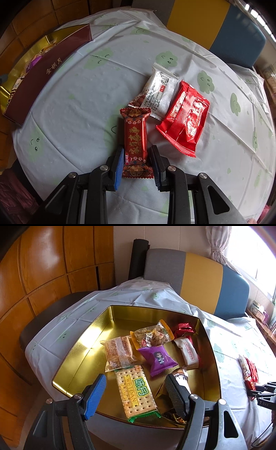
[request] The dark red snack bar at 136,142 nearer to the lens than the white packet at 159,91?
1) Yes 2) No
[reply] 1
[request] The spot at 84,66 nearer to the lens than the red packet at 183,117?
1) Yes 2) No
[reply] 2
[request] For this image, determine the depth of the worktop at 86,103.
1) 0.136 metres 2) 0.286 metres
[reply] 1
[request] Work out how far the spot at 106,115 is from the dark red snack bar at 136,142.
1) 0.014 metres 2) 0.055 metres 3) 0.007 metres 4) 0.027 metres
[reply] 2
[request] Please report the distance between the lens and the spot at 92,125.
1) 0.080 metres 2) 0.127 metres 3) 0.051 metres 4) 0.032 metres
[reply] 2
[request] What's the depth of the spot at 67,126 in this frame?
1) 0.067 metres 2) 0.122 metres 3) 0.223 metres
[reply] 2
[request] Estimate, in the real 3D scene, the distance from the white packet at 159,91 to the red packet at 183,117.
1) 0.022 metres 2) 0.010 metres 3) 0.048 metres
[reply] 3
